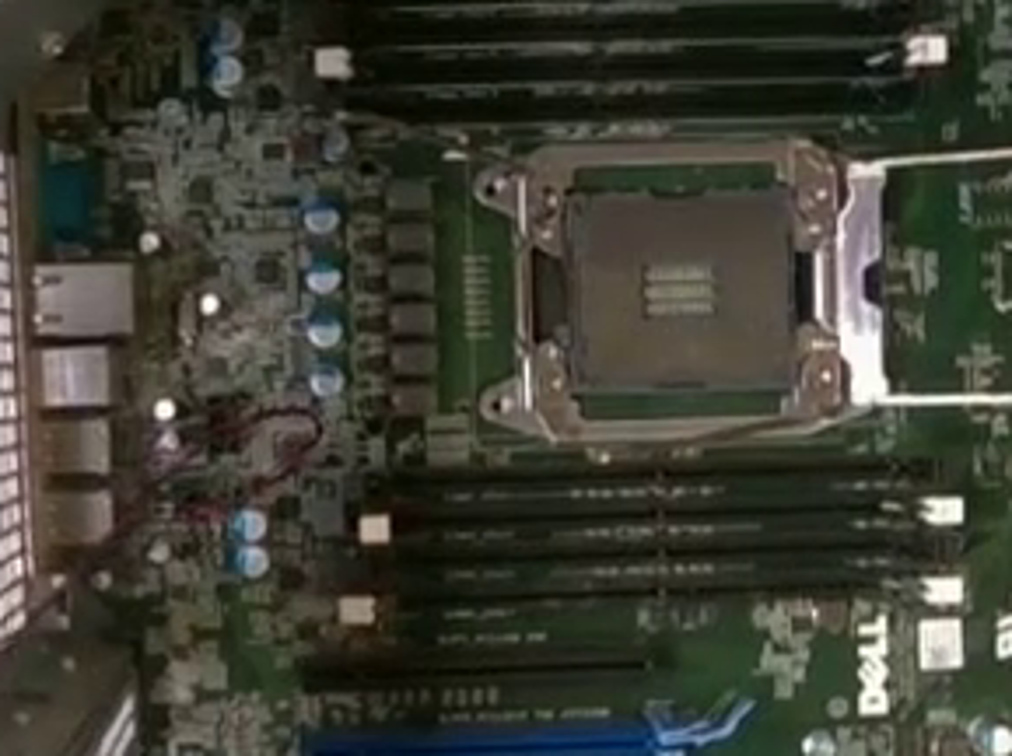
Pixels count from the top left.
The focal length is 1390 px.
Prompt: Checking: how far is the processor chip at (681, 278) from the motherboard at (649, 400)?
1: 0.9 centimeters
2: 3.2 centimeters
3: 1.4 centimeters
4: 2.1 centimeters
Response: 2

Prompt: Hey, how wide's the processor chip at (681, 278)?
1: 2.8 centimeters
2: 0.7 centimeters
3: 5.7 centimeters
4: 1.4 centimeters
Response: 3

